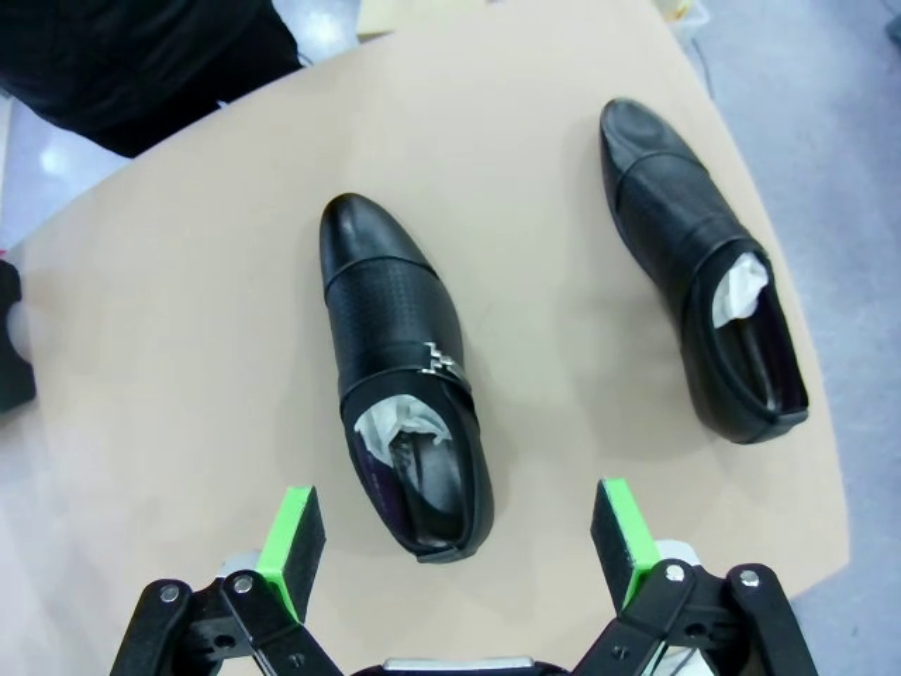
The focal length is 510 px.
[INFO] the buckled shoe @ column 400, row 380 span across (inches): 3
[INFO] distance from camera to the buckled shoe @ column 400, row 380 (inches): 12
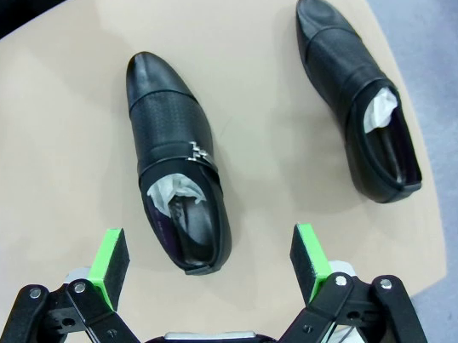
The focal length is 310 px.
[INFO] distance from camera to the buckled shoe @ column 175, row 165 (inches): 12
